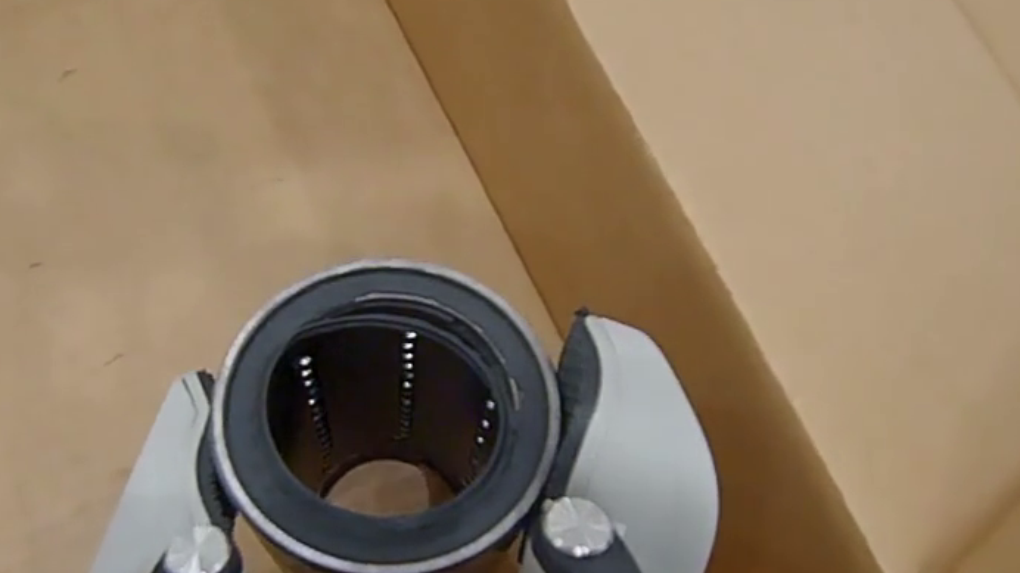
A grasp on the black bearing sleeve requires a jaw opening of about 5.2 cm.
